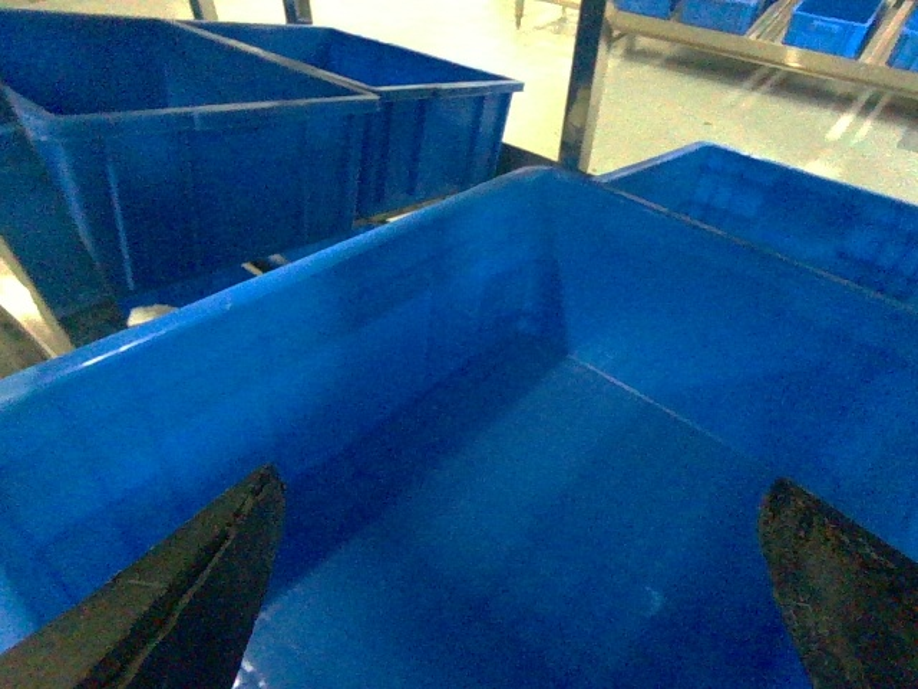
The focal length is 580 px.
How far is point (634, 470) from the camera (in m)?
0.44
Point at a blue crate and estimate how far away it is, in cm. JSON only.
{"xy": [174, 135], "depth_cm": 49.3}
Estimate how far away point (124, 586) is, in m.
0.07
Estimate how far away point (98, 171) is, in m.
0.46
